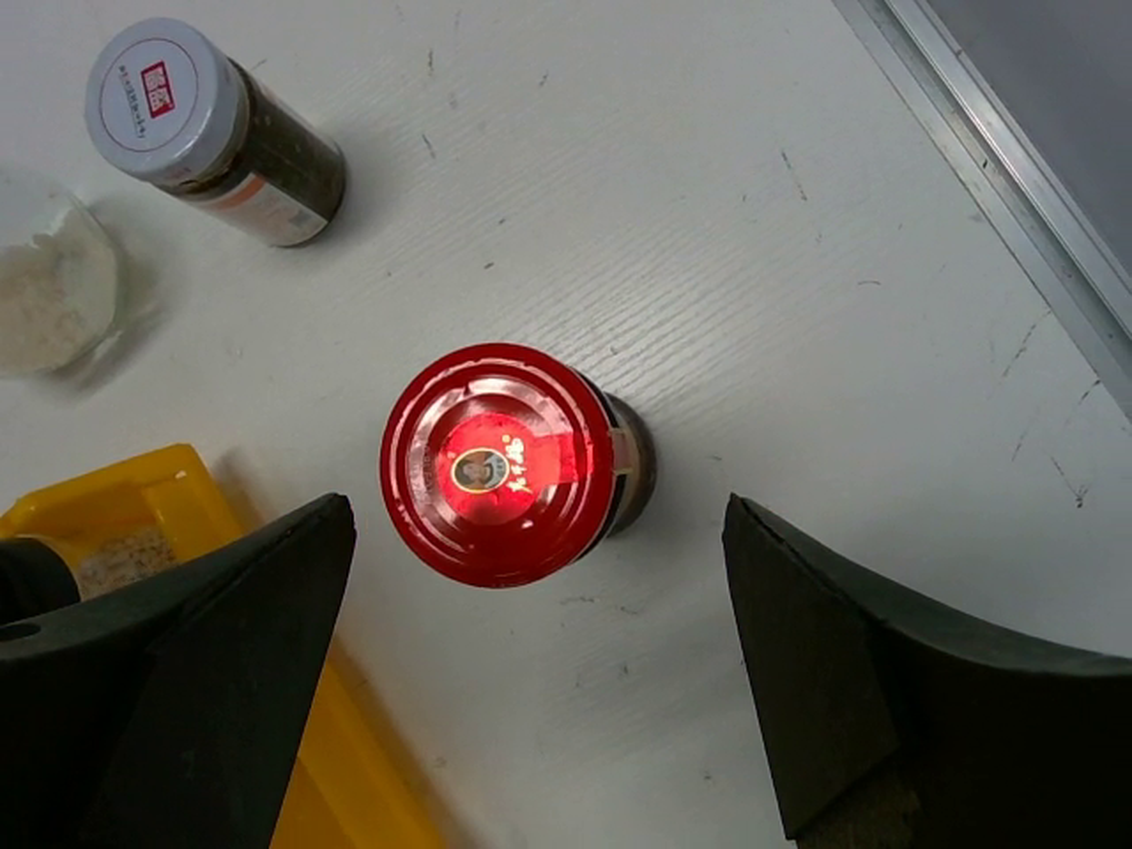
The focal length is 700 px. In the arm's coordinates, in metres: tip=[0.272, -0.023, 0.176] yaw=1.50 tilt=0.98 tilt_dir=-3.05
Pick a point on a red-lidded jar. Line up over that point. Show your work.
Red-lidded jar: pixel (513, 464)
Spot straight below the gripper: (569, 508)
Error right in the picture ≈ -0.015 m
Error up in the picture ≈ 0.012 m
Picture right, in the arm's axes = (cos(yaw), sin(yaw)) = (cos(1.50), sin(1.50)) = (0.071, 0.997)
Picture up, in the arm's axes = (-sin(yaw), cos(yaw)) = (-0.997, 0.071)
Move = error right × picture right + error up × picture up = -0.015 × (0.071, 0.997) + 0.012 × (-0.997, 0.071) = (-0.013, -0.014) m
Target = tip + move = (0.272, -0.023) + (-0.013, -0.014) = (0.259, -0.037) m
Length of the move = √((-0.013)² + (-0.014)²) = 0.019 m
Lined up before moving (within 0.02 m)? 0.019 < 0.02, so yes
